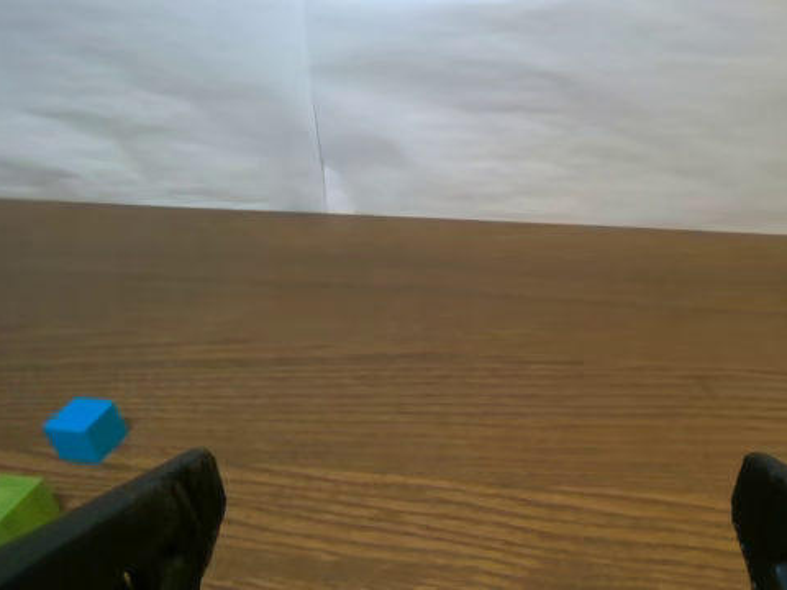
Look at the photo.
end effector aim correction toward the green cube at (x=10, y=507) = Left by 22.9 cm and down by 13.8 cm
lateral move to align with the small blue cube at (x=87, y=428) = Left by 22.7 cm
forward reach from the gripper tips to the small blue cube at (x=87, y=428) = 15.8 cm
the green cube at (x=10, y=507) forward distance from tips along the approach axis = 10.4 cm
